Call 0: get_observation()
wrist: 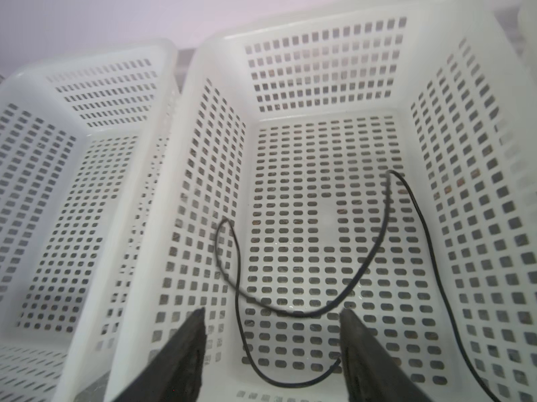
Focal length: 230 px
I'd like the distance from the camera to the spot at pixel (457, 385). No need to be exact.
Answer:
7 inches
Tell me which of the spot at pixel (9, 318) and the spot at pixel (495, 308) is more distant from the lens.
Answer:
The spot at pixel (9, 318)
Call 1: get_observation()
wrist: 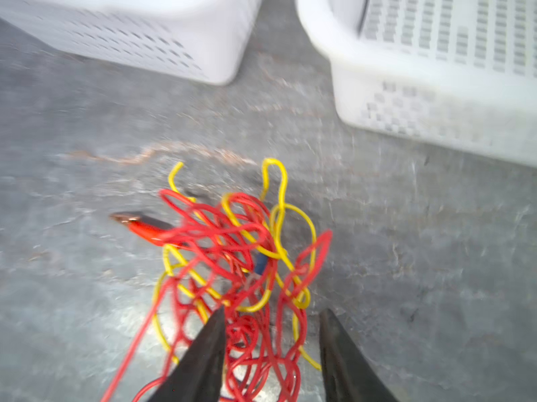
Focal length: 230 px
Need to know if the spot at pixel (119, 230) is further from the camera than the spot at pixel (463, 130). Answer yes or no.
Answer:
Yes
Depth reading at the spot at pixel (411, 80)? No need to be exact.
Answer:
3 inches
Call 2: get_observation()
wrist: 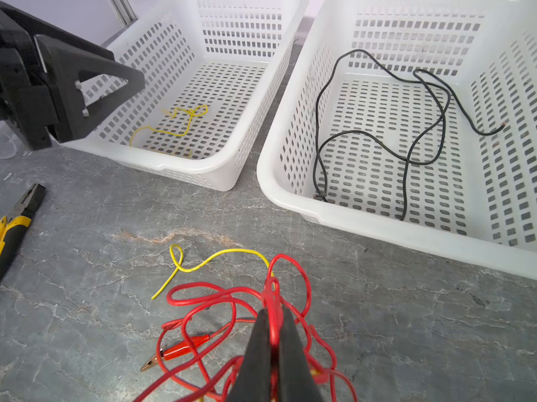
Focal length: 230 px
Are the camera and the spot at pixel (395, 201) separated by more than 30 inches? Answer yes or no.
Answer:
No
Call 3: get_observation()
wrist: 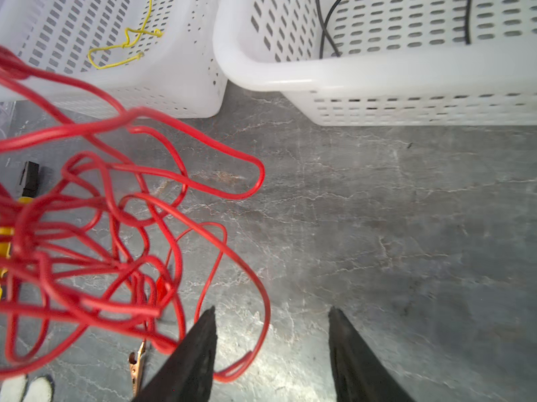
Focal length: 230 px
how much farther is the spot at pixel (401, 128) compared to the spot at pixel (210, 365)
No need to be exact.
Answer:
4 inches
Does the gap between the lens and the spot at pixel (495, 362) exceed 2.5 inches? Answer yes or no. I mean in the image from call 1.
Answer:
Yes
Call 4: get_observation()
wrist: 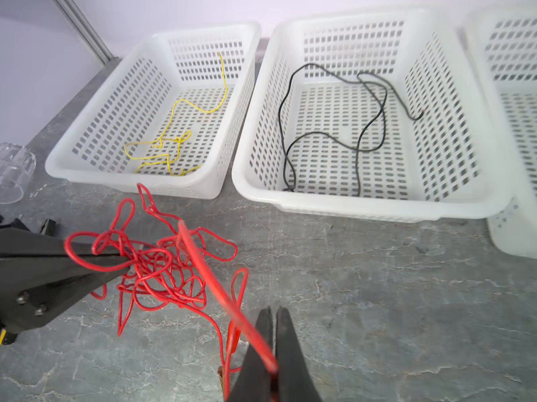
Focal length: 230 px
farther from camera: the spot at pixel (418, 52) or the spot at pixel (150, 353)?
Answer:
The spot at pixel (418, 52)
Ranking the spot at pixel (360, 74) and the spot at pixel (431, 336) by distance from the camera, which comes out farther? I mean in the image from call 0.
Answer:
The spot at pixel (360, 74)
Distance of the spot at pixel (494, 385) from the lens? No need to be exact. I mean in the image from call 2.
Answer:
8 inches
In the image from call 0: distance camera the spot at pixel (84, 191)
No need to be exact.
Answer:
13 inches
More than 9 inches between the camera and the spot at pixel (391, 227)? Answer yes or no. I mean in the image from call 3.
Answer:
No
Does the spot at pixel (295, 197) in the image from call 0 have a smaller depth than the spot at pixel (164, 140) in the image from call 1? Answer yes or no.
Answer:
No
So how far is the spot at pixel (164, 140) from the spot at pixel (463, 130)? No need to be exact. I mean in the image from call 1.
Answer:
9 inches
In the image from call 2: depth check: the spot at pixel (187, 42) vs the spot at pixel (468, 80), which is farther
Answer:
The spot at pixel (187, 42)
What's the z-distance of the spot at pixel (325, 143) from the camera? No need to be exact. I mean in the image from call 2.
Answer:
12 inches
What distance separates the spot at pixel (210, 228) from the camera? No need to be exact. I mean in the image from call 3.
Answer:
9 inches
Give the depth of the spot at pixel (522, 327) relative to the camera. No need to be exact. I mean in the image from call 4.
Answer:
9 inches
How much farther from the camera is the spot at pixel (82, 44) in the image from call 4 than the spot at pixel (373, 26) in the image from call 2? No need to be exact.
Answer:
13 inches
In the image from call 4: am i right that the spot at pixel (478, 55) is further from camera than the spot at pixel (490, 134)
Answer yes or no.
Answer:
Yes
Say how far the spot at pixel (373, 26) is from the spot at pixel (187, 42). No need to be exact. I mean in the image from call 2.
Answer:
13 inches
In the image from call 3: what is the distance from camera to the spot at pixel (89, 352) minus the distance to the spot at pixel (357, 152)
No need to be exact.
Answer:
2 inches
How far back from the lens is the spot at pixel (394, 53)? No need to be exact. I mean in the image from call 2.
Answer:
14 inches
